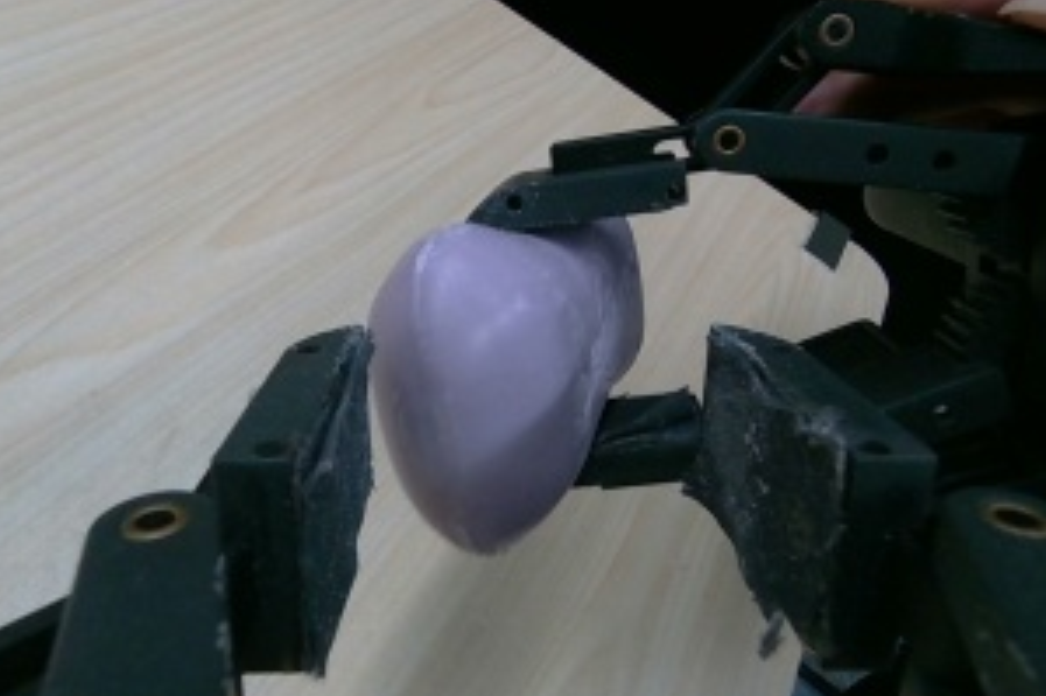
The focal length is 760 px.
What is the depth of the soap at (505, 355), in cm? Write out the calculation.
True size ≈ 5.1 cm
Edge pixels: (503, 231), (510, 542)
Size in the image = √((510 - 503)² + (542 - 231)²) = 311 px
Depth = focal length × true size / size in the image = 760 × 5.1 / 311 = 12.5 cm
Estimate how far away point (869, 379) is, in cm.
14.6
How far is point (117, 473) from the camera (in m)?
0.220
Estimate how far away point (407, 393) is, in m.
0.115
